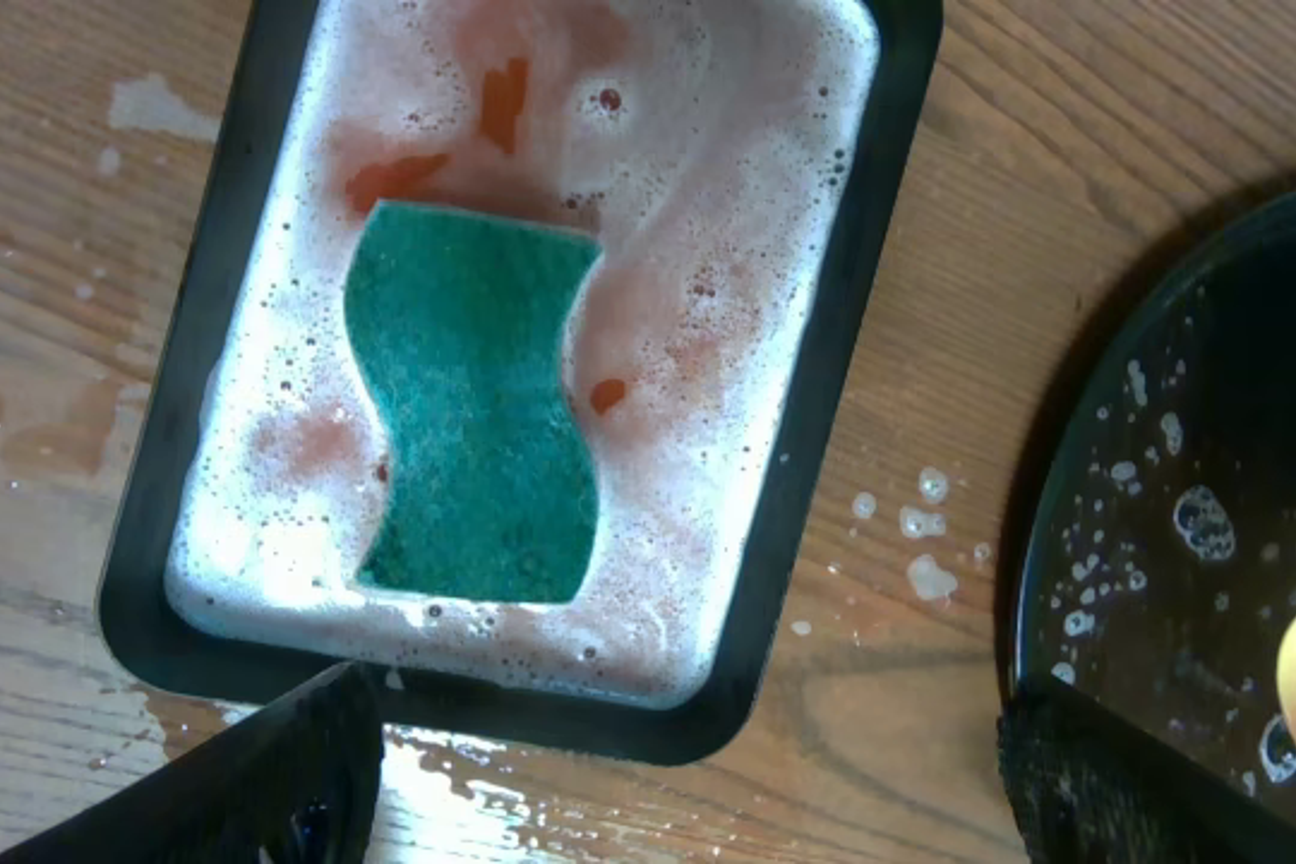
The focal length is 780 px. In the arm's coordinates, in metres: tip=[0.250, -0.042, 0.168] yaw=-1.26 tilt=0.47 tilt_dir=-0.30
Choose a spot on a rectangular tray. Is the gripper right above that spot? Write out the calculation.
Rectangular tray: at (198, 663)
Going straight down, the gripper lands at: (550, 508)
Gap right in the image: about -0.098 m
Gap up in the image: about -0.042 m
Image right, in the arm's axes = (cos(yaw), sin(yaw)) = (cos(-1.26), sin(-1.26)) = (0.306, -0.952)
Image up, in the arm's axes = (-sin(yaw), cos(yaw)) = (0.952, 0.306)
Move = gap right * image right + gap up * image up = -0.098 * (0.306, -0.952) + (-0.042) * (0.952, 0.306) = (-0.070, 0.080) m
Goal = tip + move = (0.250, -0.042) + (-0.070, 0.080) = (0.180, 0.038) m
Distance to move = sqrt((-0.070)^2 + 0.080^2) = 0.106 m
Lined up (within 0.02 m)? 0.106 >= 0.02, so no
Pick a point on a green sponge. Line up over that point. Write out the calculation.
Green sponge: at (464, 279)
Going straight down, the gripper lands at: (550, 508)
Gap right in the image: about -0.024 m
Gap up in the image: about 0.066 m
Image right, in the arm's axes = (cos(yaw), sin(yaw)) = (cos(-1.26), sin(-1.26)) = (0.306, -0.952)
Image up, in the arm's axes = (-sin(yaw), cos(yaw)) = (0.952, 0.306)
Move = gap right * image right + gap up * image up = -0.024 * (0.306, -0.952) + 0.066 * (0.952, 0.306) = (0.055, 0.043) m
Goal = tip + move = (0.250, -0.042) + (0.055, 0.043) = (0.305, 0.001) m
Distance to move = sqrt(0.055^2 + 0.043^2) = 0.070 m
Already lined up (within 0.02 m)? 0.070 >= 0.02, so no
